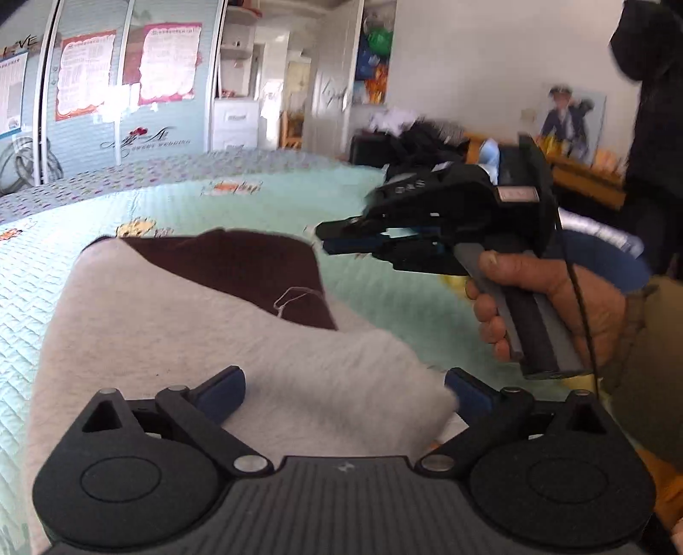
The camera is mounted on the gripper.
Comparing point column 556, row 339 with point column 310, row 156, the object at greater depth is point column 310, row 156.
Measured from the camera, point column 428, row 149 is 6 feet away.
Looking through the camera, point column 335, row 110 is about 8 feet away.
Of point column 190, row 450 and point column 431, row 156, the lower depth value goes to point column 190, row 450.
